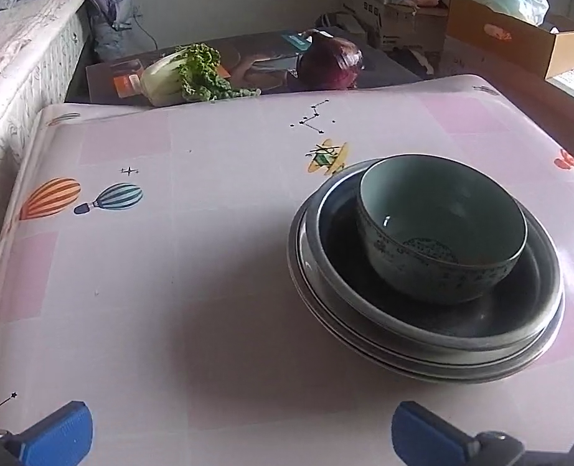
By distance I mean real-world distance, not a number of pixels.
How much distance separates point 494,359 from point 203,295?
198mm

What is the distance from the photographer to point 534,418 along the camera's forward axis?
0.824ft

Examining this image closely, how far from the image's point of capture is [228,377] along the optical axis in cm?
27.2

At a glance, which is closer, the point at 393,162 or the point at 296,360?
the point at 296,360

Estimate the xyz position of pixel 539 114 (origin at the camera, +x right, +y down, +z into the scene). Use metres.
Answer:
(0.612, -0.305, 0.988)

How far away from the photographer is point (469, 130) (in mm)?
526

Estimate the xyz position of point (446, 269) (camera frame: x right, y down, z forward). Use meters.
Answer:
(0.089, 0.019, 0.250)

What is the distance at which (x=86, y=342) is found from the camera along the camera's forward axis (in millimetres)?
286

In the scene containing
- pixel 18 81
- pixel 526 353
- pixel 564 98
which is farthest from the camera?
pixel 564 98

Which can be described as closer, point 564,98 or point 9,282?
point 9,282

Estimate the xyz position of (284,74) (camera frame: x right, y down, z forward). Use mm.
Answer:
(0, -268, 754)

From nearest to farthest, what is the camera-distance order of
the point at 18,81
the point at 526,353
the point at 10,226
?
the point at 526,353, the point at 10,226, the point at 18,81

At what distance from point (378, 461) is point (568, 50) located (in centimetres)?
116.4

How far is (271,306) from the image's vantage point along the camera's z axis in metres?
0.315

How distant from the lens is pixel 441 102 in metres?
0.579

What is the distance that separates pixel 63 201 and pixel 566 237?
0.476m

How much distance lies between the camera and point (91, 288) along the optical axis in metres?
0.322

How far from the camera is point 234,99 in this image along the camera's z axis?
0.561 m

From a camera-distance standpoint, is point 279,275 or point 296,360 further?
point 279,275

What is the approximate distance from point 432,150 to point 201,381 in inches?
13.71

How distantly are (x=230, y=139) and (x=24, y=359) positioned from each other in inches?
11.96

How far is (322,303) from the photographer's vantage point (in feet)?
0.863

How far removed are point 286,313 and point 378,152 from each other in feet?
0.762
